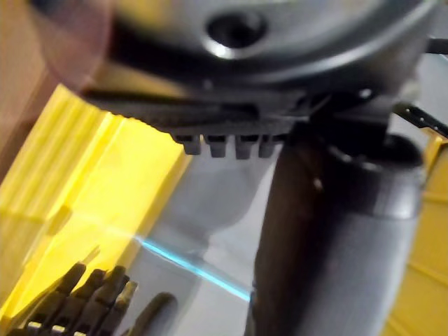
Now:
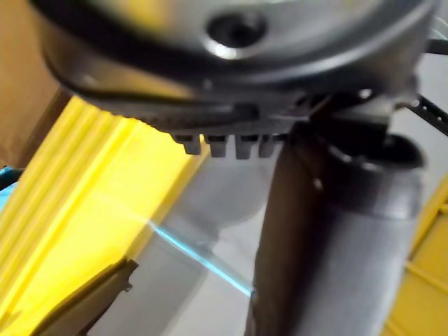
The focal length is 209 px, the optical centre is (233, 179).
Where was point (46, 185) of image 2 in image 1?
[13, 220]
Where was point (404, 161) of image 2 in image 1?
on the gripper
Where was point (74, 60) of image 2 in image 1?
on the gripper
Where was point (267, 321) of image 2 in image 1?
on the gripper
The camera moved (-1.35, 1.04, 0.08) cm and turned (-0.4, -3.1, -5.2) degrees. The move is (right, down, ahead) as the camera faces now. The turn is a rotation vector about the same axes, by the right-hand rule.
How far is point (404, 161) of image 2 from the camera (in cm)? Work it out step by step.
Same point in image 1: it moves with the camera, so can't triangulate
Depth by eye ≈ 4.6 cm
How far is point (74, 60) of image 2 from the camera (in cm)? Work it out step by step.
Same point in image 1: it moves with the camera, so can't triangulate
Depth by eye ≈ 4.5 cm
